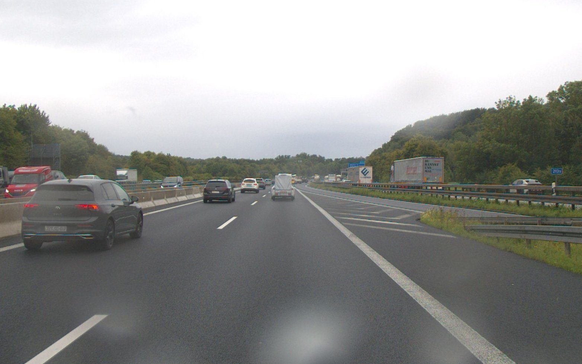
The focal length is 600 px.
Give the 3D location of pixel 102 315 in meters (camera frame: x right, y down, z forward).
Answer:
(-2.09, 1.41, 6.70)

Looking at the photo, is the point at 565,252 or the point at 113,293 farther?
the point at 565,252

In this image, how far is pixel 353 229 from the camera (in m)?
18.7

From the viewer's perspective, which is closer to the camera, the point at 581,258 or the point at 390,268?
the point at 390,268

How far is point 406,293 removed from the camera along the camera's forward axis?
26.7ft

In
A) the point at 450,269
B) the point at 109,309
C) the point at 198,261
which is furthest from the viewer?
the point at 198,261

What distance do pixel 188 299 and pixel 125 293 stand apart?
971 mm

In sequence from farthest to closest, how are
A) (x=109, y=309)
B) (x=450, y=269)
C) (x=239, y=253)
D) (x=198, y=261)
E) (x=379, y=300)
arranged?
(x=239, y=253) > (x=198, y=261) > (x=450, y=269) > (x=379, y=300) > (x=109, y=309)

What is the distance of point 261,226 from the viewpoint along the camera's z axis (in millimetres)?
19575

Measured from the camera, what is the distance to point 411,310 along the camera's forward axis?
714 cm

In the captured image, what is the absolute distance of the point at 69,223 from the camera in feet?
37.2

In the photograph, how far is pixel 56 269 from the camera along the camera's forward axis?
10526 mm

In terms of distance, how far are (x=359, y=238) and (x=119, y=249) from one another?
618 centimetres

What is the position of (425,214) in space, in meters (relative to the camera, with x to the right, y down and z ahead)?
(5.48, 1.27, 24.31)

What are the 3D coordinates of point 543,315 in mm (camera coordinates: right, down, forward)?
(2931, 1476, 6929)

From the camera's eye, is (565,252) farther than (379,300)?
Yes

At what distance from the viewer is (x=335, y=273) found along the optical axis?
9871 mm

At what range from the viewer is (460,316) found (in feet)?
22.3

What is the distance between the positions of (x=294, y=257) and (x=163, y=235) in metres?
5.63

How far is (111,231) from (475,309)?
829cm

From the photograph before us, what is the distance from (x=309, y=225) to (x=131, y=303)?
1279 cm

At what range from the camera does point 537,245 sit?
13.6 metres

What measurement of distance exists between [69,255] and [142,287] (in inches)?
152
